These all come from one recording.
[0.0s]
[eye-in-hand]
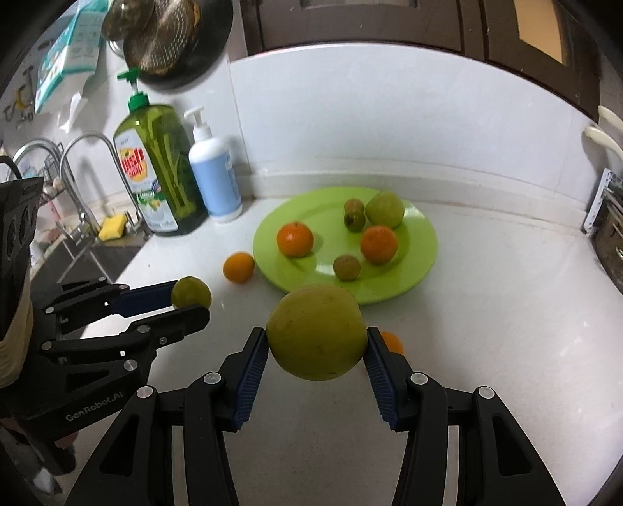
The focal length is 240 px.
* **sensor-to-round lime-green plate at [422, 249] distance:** 24.9 cm.
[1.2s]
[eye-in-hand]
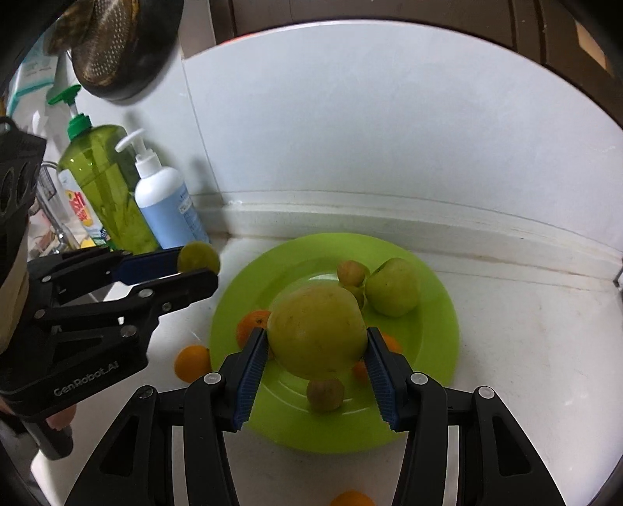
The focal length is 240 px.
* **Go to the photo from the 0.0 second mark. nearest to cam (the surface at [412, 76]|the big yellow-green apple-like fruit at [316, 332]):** The big yellow-green apple-like fruit at [316, 332].
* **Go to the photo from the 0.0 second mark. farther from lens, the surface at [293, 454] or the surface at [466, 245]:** The surface at [466, 245].
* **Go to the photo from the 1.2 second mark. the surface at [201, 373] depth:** 17.3 cm.
